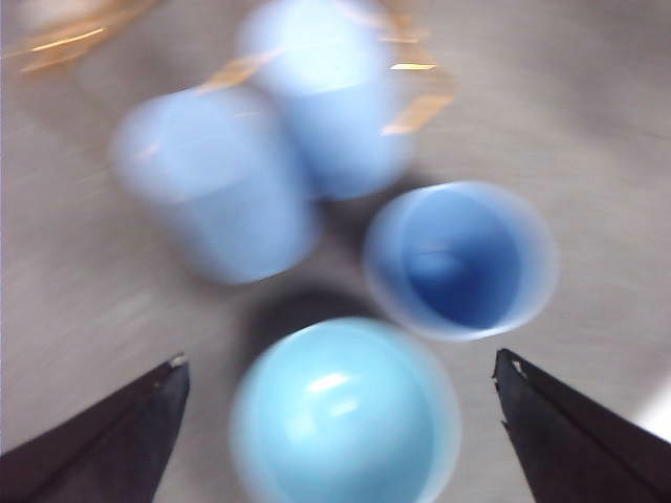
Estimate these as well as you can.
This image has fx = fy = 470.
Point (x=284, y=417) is 19mm above the table.
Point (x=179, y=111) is 152mm above the table.
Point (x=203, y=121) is 152mm above the table.
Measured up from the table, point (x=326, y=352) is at 27mm.
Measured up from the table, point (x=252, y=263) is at 70mm.
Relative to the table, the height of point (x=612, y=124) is 0mm.
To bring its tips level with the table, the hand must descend 226mm.
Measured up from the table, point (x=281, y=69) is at 149mm.
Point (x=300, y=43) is 149mm above the table.
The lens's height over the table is 353mm.
